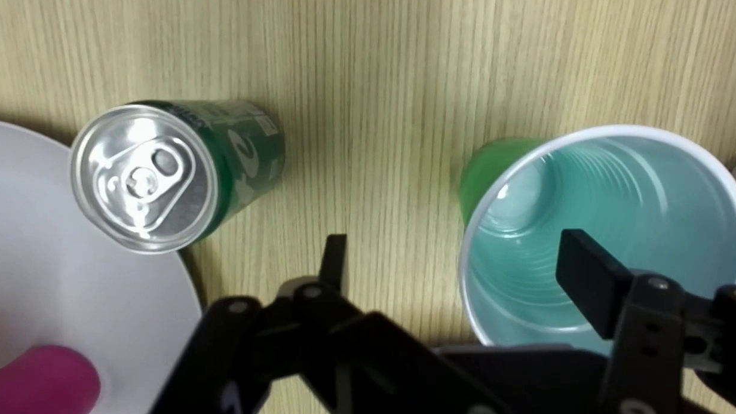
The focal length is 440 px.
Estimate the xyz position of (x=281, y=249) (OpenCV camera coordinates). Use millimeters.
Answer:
(-54, 26, 273)

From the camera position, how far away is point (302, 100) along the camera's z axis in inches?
9.85

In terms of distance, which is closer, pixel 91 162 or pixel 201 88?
pixel 91 162

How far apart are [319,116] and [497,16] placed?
0.362 ft

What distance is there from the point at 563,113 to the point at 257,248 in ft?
0.645

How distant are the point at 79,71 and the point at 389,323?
0.825 feet

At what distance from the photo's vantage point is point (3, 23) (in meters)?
0.247

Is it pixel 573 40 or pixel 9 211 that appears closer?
pixel 573 40

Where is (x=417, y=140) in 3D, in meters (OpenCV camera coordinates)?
(0.028, -0.039, 0.252)

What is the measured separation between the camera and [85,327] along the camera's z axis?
0.287 m

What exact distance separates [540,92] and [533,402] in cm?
20.1

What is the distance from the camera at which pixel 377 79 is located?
0.804 ft

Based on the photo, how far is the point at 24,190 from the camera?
265mm

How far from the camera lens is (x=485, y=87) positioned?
0.243 metres

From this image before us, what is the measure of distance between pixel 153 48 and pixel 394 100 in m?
0.138

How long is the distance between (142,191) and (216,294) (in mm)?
143

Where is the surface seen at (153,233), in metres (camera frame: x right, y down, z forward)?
(-0.077, 0.009, 0.158)

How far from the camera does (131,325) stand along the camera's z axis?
11.20 inches

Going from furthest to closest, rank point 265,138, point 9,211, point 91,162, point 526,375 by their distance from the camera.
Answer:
point 9,211
point 265,138
point 91,162
point 526,375

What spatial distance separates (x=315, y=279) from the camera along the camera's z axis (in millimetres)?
126

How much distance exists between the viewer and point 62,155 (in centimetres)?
25.5

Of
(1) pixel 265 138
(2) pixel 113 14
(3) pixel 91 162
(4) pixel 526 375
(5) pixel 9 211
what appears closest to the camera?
(4) pixel 526 375

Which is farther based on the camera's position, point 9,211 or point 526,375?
point 9,211
